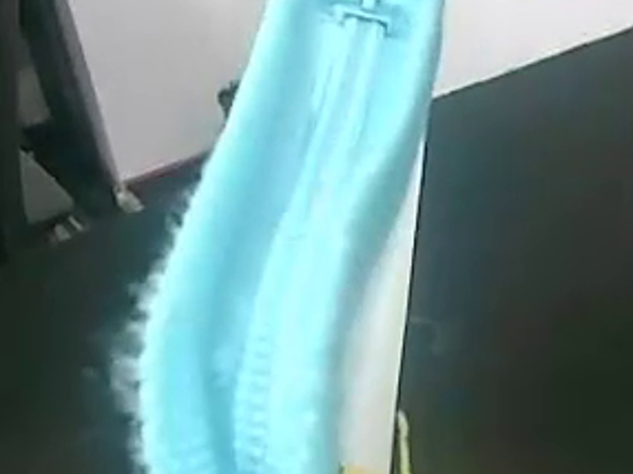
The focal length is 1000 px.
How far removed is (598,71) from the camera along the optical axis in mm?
601

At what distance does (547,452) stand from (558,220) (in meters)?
0.15

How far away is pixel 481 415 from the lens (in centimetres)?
37.9

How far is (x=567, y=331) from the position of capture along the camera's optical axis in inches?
16.15

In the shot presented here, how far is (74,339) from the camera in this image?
465 mm

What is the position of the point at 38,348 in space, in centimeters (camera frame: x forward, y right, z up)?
(46.3, -12.5, -5.1)

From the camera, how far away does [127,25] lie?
1520mm

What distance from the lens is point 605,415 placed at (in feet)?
1.21

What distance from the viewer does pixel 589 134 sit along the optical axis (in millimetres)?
540

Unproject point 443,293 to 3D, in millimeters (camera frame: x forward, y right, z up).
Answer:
(445, 57, -25)

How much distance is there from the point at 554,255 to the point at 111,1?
117.8 cm

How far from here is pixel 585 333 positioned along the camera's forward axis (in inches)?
16.02

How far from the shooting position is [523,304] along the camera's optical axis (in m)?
0.43

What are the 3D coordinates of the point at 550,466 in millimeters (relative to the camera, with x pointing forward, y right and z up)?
(351, 83, -82)
